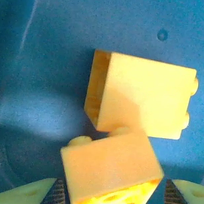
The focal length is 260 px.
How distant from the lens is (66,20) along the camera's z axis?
4.78 inches

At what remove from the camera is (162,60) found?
0.137 metres

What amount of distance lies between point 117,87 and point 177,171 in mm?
82

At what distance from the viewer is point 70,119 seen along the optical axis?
5.23 inches

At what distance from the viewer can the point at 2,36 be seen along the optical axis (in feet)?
0.346

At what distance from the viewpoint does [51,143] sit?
133 mm

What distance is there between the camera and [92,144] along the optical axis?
0.094 meters

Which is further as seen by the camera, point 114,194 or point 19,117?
point 19,117

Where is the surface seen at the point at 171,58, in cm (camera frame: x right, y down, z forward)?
(3.8, -2.4, 13.8)

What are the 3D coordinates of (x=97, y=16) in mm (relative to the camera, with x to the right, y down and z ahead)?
(-2, -41, 124)

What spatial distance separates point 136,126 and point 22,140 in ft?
0.190

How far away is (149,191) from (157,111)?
0.032 metres

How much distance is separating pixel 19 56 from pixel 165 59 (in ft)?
0.243

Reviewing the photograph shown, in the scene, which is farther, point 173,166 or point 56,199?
point 173,166

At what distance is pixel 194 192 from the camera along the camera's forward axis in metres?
0.077

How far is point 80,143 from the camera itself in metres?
0.096

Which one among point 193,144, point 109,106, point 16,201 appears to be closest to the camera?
point 16,201
